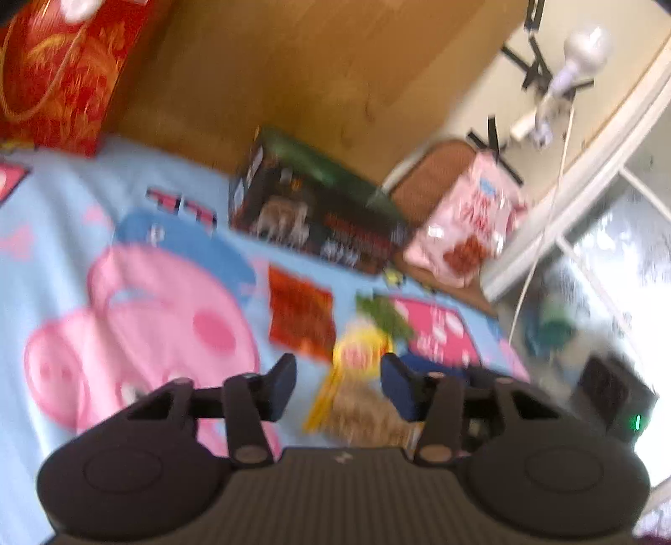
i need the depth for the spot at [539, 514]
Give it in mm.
about 35 mm
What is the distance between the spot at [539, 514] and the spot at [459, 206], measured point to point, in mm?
about 496 mm
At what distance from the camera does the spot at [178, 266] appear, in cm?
about 21.2 cm
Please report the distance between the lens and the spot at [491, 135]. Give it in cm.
about 47.7 cm
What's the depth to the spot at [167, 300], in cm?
about 18.6 cm
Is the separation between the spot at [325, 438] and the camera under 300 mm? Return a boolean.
true
